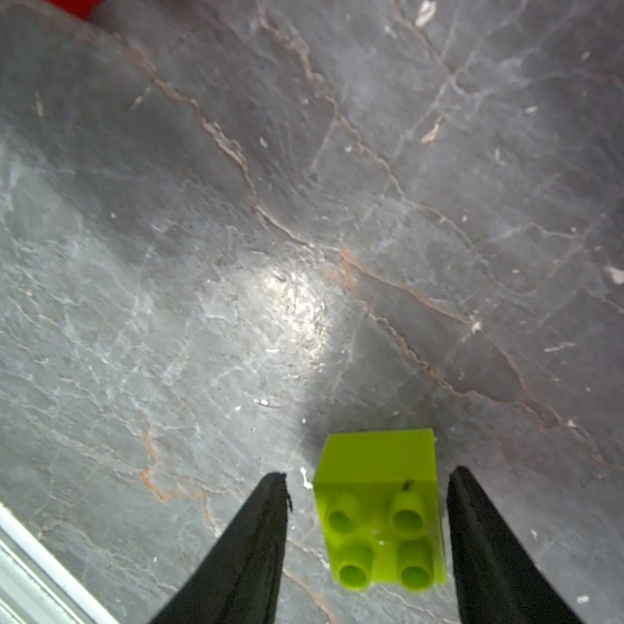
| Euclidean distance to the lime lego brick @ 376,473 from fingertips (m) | 0.014 |
